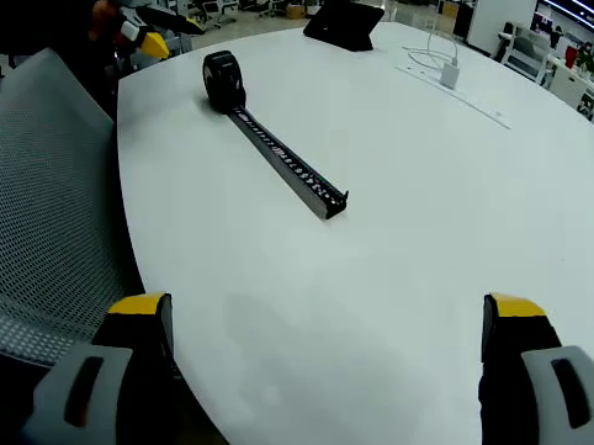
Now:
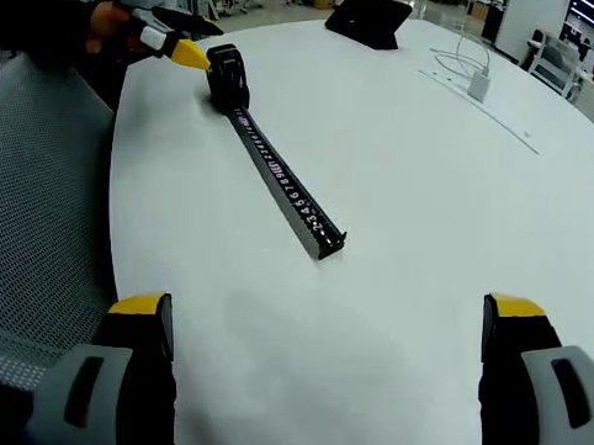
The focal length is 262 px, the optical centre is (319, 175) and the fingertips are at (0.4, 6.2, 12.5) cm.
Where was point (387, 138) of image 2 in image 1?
[372, 125]
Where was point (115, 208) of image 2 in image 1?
[129, 202]
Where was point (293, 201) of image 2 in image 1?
[305, 180]
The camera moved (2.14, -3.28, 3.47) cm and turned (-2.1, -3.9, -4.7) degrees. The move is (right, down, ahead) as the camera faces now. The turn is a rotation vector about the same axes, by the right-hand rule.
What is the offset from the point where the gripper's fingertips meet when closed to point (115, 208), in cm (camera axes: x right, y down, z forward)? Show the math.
Match in image 1: (129, 202)
Lens distortion: too large to triangulate
Estimated depth ≈ 22.3 cm
Right of the camera ≈ -22.5 cm
Down from the camera ≈ 3.7 cm
Offset = (right, down, depth) - fingertips = (-22.5, 3.7, 22.3) - (0.4, 6.2, 12.5) = (-22.9, -2.5, 9.8) cm
Between the fingers? no
